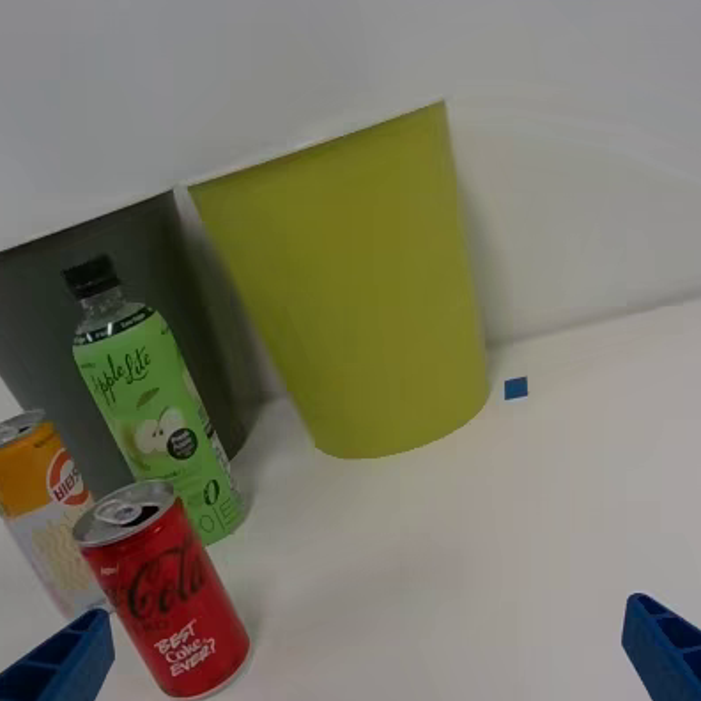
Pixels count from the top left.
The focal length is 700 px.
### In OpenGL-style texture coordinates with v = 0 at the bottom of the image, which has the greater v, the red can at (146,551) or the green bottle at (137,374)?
the green bottle

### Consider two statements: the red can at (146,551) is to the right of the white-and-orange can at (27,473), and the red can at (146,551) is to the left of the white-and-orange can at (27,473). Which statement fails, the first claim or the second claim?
the second claim

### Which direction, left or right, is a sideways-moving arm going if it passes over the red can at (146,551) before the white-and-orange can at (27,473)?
left

